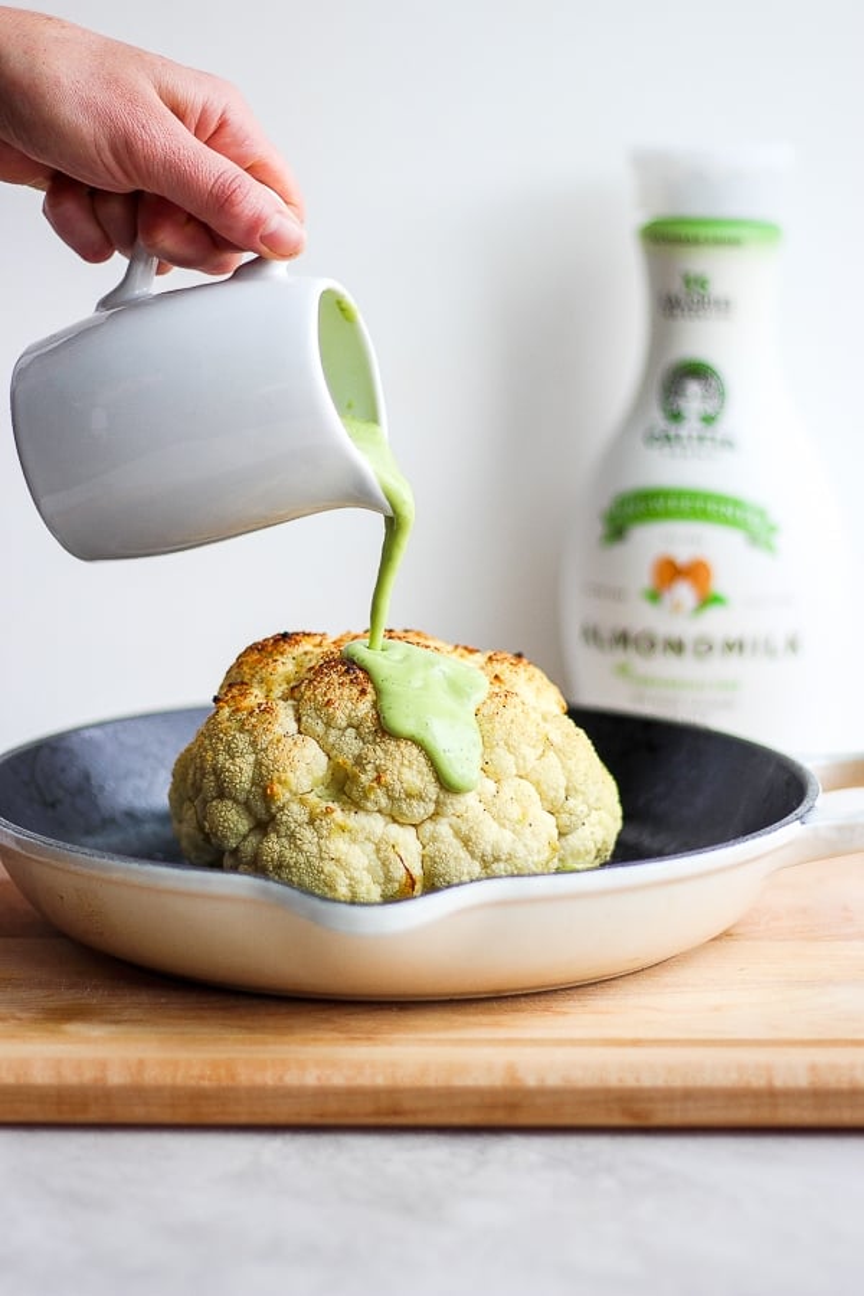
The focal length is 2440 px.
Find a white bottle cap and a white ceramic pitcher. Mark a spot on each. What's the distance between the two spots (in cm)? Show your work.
White bottle cap: pixel (714, 182), depth ≈ 92.6 cm
White ceramic pitcher: pixel (196, 411), depth ≈ 69.9 cm
Difference across the image ≈ 20.6 cm
Depth difference = 92.6 − 69.9 = 22.7 cm
Total distance = √(difference across the image² + depth difference²) = √(20.6² + 22.7²) = 30.7 cm
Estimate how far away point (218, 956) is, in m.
0.676
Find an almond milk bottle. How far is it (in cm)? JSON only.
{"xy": [713, 490], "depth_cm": 93.7}
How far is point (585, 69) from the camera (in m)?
0.997
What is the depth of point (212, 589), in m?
1.039
